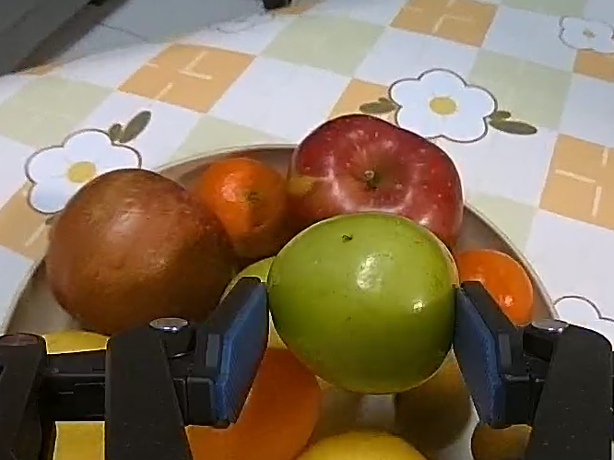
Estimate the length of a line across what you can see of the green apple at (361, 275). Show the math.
Real size ≈ 3.9 cm
Endpoints: (361, 213), (361, 392)
Apparent size = 392 - 213 = 179 px
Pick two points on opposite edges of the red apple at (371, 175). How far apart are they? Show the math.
Real size ≈ 5.9 cm
Endpoints: (291, 162), (461, 191)
Apparent size = √((461 - 291)² + (191 - 162)²) = 172 px
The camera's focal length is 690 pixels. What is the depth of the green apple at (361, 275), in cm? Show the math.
Depth = focal length · real size / apparent size = 690 · 3.9 / 179 = 15.0 cm
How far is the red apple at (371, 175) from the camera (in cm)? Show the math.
Depth = focal length · real size / apparent size = 690 · 5.9 / 172 = 23.7 cm
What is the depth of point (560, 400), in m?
0.08
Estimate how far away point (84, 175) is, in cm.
30.2
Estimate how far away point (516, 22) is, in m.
0.41
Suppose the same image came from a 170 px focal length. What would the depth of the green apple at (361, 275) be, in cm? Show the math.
Depth = focal length · real size / apparent size = 170 · 3.9 / 179 = 3.7 cm
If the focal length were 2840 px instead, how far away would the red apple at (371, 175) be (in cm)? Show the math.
Depth = focal length · real size / apparent size = 2840 · 5.9 / 172 = 97.4 cm
